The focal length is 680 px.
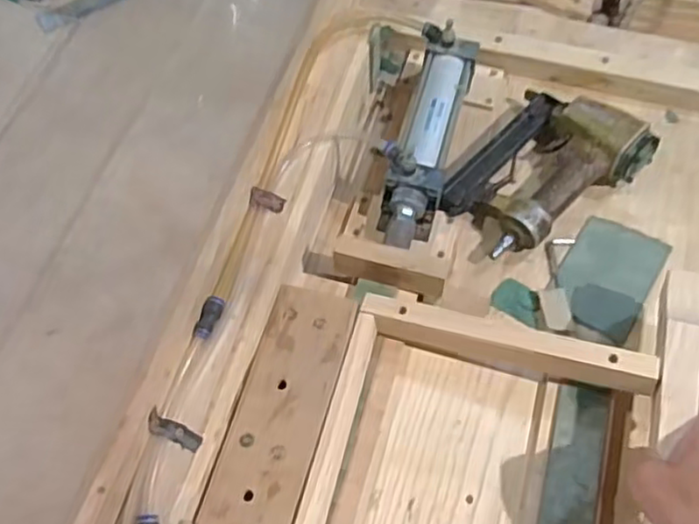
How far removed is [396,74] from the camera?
2.879 ft

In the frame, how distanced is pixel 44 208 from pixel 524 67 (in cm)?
59.0

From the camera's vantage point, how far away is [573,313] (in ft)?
2.362

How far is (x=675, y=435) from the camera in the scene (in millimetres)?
556

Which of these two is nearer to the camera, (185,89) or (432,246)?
(185,89)

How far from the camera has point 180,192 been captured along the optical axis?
2.009 feet

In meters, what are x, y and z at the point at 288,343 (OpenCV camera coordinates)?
(-0.057, 0.077, 0.635)

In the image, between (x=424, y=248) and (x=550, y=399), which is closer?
(x=550, y=399)

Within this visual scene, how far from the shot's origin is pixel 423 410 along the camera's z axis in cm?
65.6

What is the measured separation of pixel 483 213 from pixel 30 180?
18.57 inches

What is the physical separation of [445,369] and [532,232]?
172 mm

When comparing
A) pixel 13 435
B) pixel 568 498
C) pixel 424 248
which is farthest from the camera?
pixel 424 248

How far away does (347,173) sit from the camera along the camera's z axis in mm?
806

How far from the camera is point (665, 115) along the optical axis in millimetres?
843

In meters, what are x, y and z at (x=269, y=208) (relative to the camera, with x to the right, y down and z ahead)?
(-0.081, -0.054, 0.682)

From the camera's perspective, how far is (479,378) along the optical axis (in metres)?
0.673

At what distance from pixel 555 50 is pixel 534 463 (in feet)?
1.709

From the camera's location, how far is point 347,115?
2.492 feet

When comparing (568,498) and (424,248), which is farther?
(424,248)

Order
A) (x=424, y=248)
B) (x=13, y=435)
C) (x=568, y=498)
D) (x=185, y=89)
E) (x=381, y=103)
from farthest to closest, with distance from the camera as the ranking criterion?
(x=381, y=103)
(x=424, y=248)
(x=185, y=89)
(x=568, y=498)
(x=13, y=435)

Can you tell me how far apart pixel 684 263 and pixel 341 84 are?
427 mm

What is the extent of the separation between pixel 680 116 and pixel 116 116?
662 mm

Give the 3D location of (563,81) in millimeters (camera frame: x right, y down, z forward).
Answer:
(273, -229, 861)
